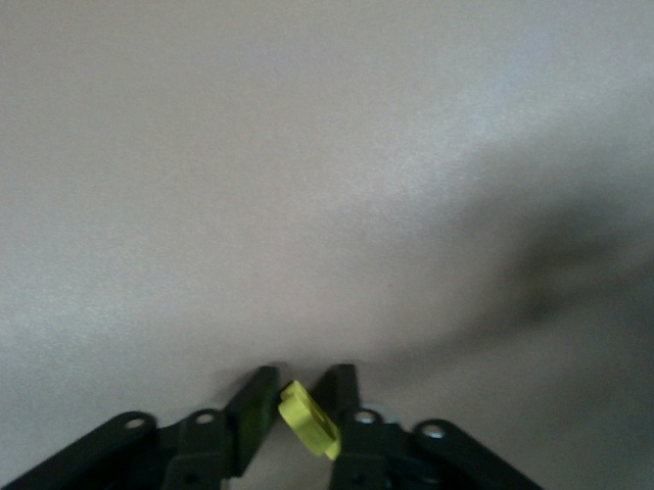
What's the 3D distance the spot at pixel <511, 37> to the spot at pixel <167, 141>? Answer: about 6 in
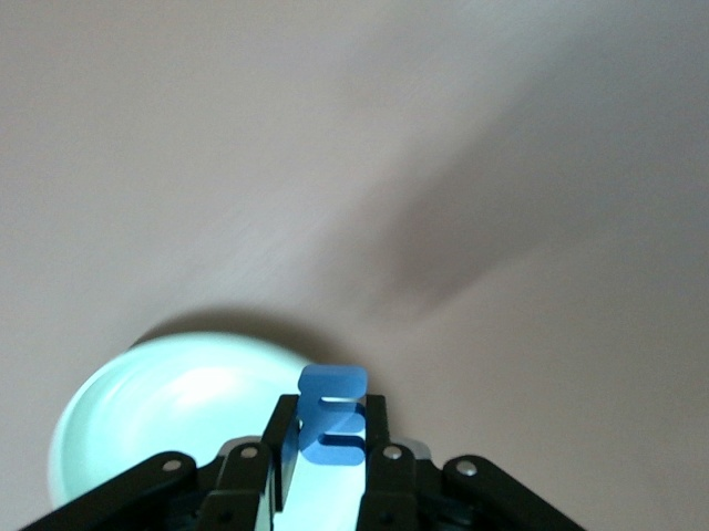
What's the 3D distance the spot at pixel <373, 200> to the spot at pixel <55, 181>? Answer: about 7 in
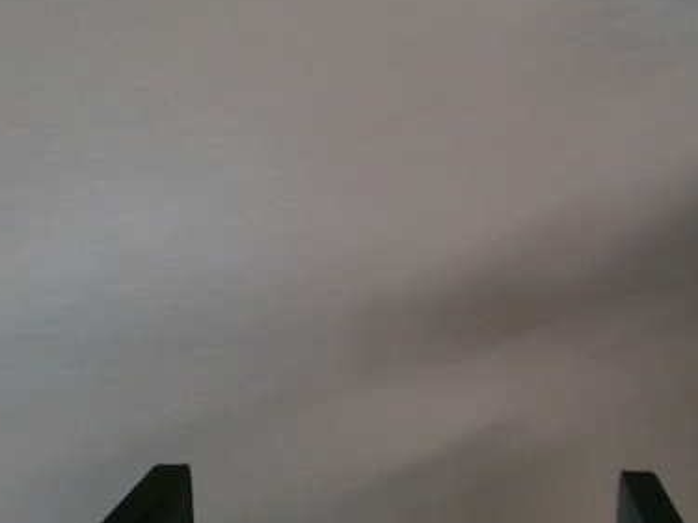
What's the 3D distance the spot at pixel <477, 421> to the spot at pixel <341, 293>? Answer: about 2 in
